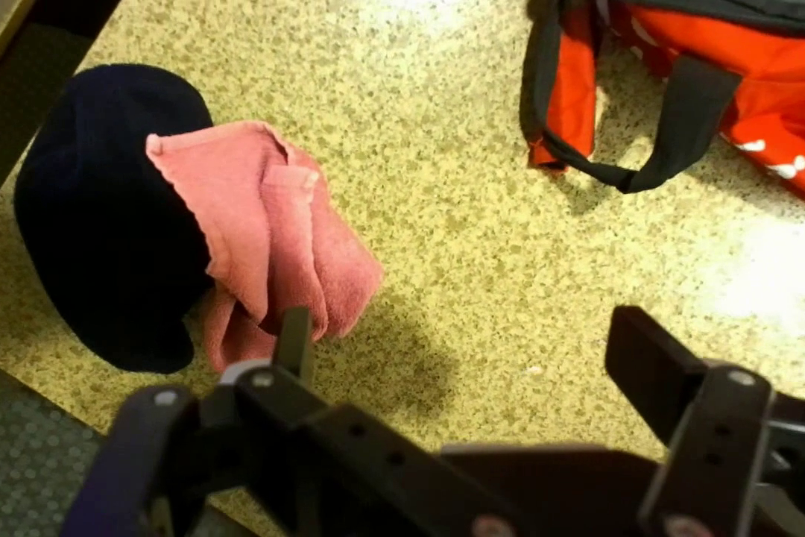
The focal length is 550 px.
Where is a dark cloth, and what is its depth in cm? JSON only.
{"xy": [113, 239], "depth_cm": 35.0}
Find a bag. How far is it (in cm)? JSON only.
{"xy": [739, 51], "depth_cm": 29.8}
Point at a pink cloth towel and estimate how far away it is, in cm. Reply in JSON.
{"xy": [292, 259], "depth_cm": 38.0}
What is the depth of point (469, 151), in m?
0.41
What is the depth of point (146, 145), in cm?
34.1
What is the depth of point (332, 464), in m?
0.09
